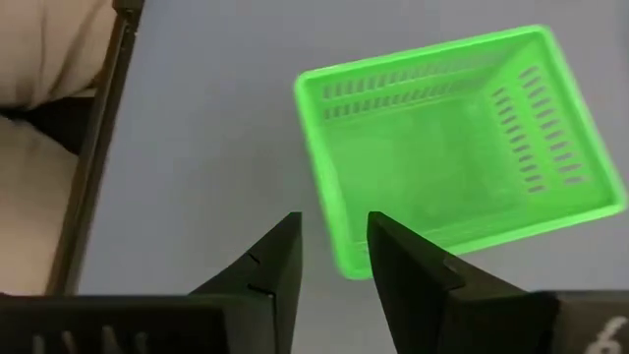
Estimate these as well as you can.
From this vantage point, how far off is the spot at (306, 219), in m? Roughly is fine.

0.21 meters or so.

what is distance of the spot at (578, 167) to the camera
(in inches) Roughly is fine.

Close to 7 inches.

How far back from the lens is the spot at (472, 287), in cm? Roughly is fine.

Maybe 6 centimeters.

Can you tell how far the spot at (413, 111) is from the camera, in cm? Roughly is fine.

23 centimeters or so.

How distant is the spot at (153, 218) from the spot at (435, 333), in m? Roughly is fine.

I get 0.20 meters.

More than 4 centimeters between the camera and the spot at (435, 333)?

Yes.

